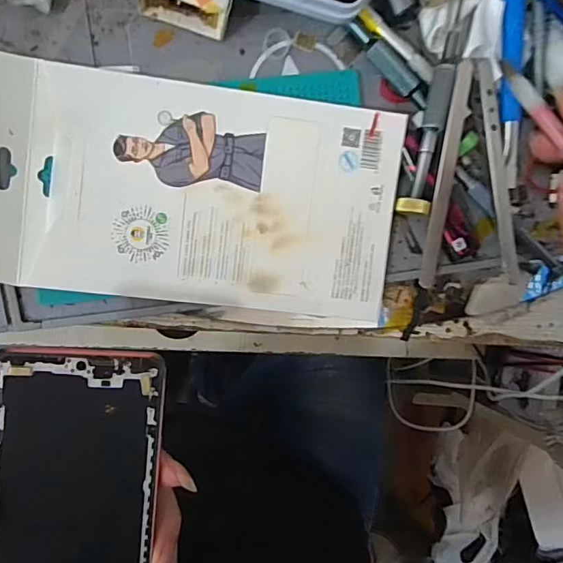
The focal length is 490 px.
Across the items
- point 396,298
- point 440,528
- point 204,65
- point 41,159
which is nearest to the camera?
point 41,159

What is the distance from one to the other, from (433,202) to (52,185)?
216 mm

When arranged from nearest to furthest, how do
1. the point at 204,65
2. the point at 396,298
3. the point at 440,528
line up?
1. the point at 204,65
2. the point at 396,298
3. the point at 440,528

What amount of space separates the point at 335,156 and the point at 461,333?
0.463 feet

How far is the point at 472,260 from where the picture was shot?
0.322 meters

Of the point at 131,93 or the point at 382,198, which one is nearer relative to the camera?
the point at 131,93

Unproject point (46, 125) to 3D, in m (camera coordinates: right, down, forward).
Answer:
(-0.127, -0.084, 0.259)

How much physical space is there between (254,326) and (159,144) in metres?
0.118

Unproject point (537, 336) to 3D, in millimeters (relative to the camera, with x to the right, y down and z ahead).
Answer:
(168, 37, 344)

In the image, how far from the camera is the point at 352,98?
0.989ft

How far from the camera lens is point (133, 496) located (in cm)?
22.0

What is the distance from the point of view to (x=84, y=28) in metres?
0.272

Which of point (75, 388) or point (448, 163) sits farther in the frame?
point (448, 163)

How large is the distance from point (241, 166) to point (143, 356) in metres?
0.123

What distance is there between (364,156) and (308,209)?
0.146 feet

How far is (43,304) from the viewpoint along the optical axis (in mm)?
265

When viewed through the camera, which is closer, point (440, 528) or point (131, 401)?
point (131, 401)

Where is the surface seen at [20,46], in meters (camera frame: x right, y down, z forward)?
(-0.142, -0.127, 0.263)

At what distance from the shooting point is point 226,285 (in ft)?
0.921

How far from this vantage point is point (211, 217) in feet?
0.909

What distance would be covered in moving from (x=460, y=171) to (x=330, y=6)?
4.78 inches

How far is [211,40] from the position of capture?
0.285 m

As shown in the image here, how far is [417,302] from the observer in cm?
32.0
